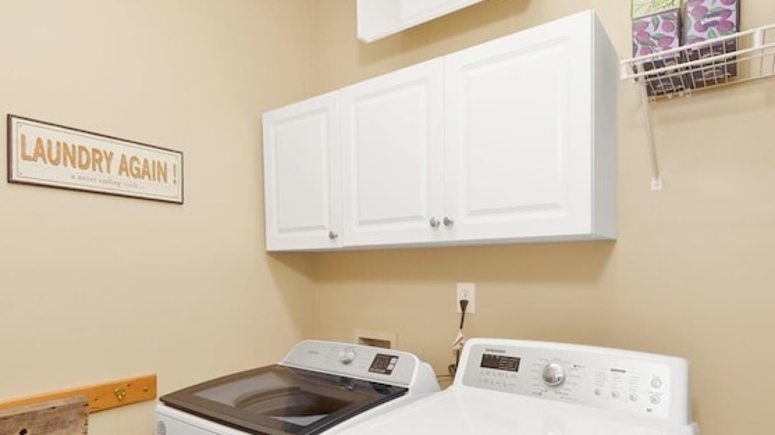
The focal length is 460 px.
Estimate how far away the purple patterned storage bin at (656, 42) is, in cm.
127.1
